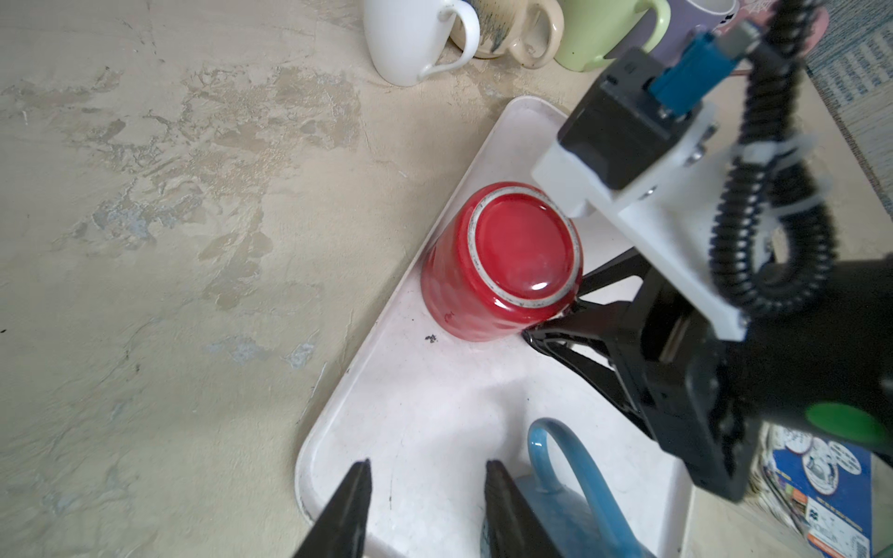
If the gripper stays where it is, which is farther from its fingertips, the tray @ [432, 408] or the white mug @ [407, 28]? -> white mug
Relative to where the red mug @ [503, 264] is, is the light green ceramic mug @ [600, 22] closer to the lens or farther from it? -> farther
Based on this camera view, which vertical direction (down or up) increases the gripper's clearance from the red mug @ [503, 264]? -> down
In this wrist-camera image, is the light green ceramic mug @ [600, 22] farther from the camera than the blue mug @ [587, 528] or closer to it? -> farther
